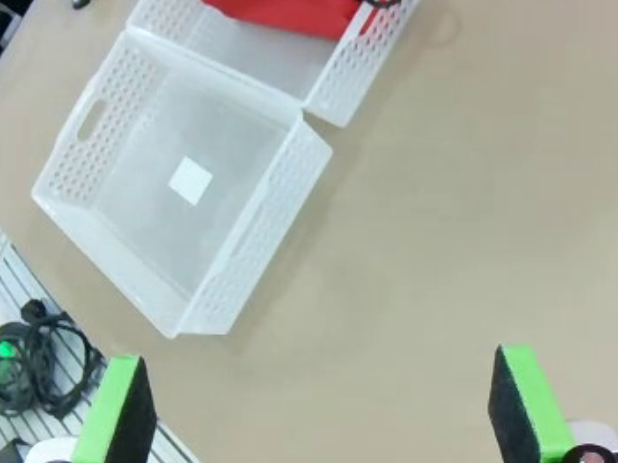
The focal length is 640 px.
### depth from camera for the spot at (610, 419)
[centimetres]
38.5 centimetres

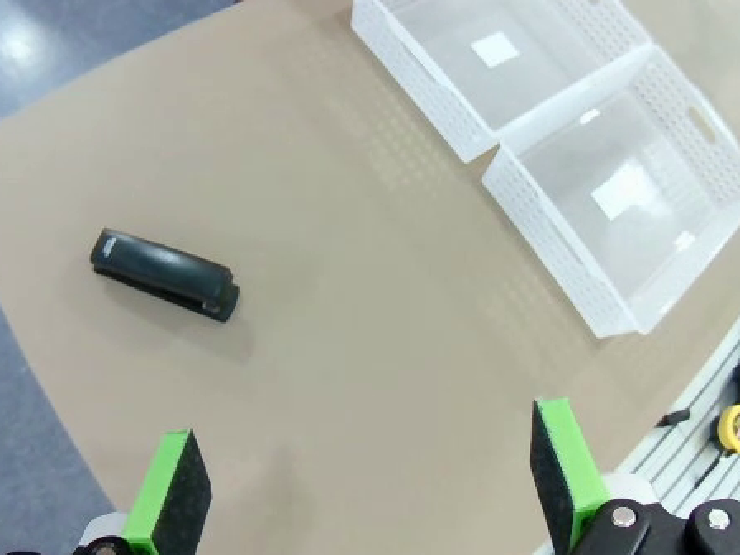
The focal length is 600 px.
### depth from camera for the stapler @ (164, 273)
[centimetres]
42.3 centimetres

